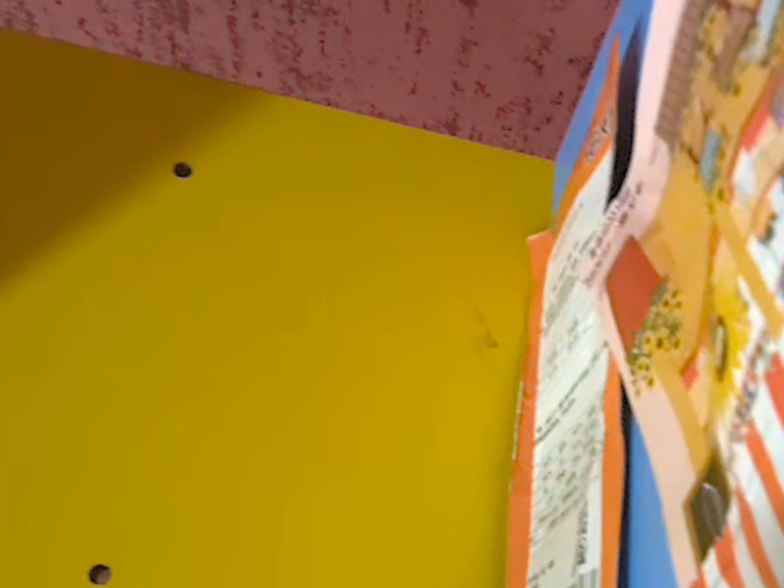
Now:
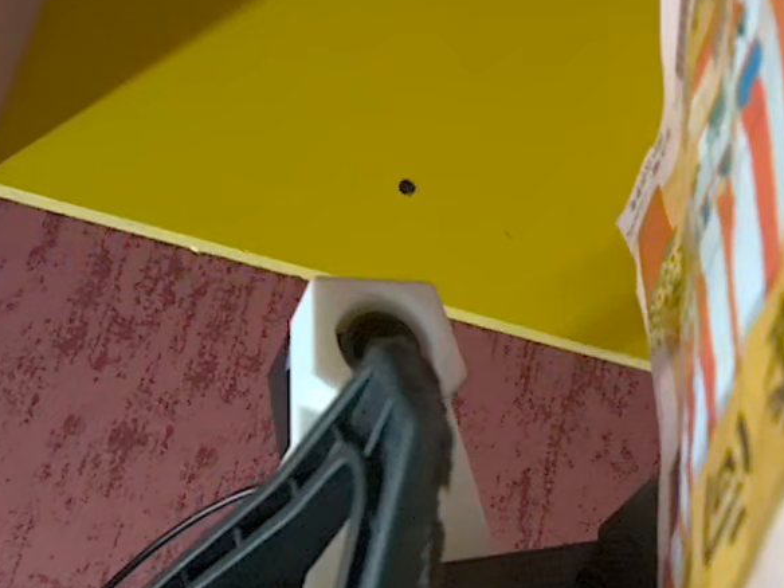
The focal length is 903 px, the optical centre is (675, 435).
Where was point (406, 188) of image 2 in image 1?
[99, 575]
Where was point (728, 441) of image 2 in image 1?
moved
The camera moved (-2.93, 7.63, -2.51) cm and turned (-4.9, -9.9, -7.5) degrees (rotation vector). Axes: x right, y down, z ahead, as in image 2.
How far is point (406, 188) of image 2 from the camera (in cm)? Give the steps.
In image 1: (99, 575)
Lens distortion: small, but non-square pixels can throw off triangulation
Depth ≈ 31.7 cm
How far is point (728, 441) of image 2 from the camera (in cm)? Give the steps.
In image 1: it moved, so can't triangulate
Depth ≈ 9.9 cm
